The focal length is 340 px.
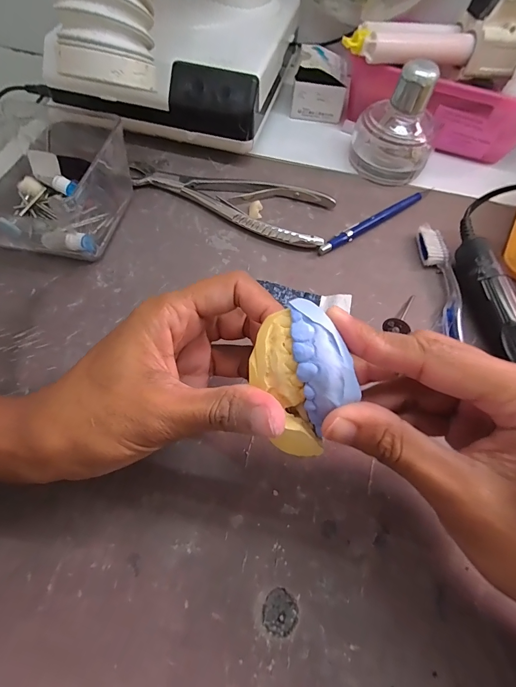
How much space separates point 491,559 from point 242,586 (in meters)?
0.11

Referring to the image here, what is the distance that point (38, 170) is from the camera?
267 mm

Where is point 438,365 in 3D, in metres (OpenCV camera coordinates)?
(0.066, 0.008, 0.124)

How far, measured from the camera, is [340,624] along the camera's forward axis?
16.6 centimetres

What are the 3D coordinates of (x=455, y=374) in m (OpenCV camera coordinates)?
(0.072, 0.011, 0.123)

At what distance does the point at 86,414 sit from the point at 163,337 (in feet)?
0.15

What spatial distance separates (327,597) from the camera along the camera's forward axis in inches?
6.72

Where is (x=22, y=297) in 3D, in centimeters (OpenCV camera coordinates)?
(-16.7, -3.3, 23.9)

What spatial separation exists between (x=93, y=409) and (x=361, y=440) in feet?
0.36

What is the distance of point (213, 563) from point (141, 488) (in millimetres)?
55

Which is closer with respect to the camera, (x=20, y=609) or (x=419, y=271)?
(x=20, y=609)

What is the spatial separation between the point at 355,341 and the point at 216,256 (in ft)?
0.54

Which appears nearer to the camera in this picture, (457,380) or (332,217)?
(457,380)

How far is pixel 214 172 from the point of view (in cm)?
31.6

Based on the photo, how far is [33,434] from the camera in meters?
0.14

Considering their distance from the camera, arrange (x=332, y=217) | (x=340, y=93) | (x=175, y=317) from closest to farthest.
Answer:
(x=175, y=317), (x=332, y=217), (x=340, y=93)

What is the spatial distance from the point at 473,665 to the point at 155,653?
15.0 cm

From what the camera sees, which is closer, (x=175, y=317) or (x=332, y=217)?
(x=175, y=317)

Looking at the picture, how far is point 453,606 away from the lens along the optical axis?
0.17 metres

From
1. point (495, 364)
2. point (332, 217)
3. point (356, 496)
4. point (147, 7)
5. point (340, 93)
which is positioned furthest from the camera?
point (340, 93)

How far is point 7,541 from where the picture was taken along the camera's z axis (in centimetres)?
17.3

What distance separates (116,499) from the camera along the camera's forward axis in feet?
0.61

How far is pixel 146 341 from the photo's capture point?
0.501 ft
